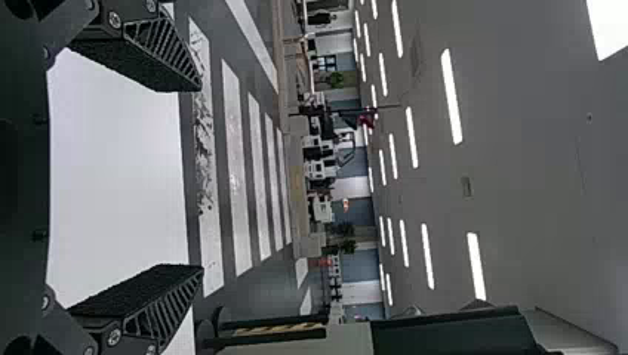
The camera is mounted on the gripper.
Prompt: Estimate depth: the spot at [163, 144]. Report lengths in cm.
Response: 63.7 cm.

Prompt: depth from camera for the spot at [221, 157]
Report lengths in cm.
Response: 304.8 cm.

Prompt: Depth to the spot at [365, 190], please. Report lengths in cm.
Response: 1390.6 cm.

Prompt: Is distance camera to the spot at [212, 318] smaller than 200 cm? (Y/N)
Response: N.

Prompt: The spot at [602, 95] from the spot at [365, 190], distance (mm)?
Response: 12054 mm.

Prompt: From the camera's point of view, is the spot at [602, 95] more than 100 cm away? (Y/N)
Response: Y.

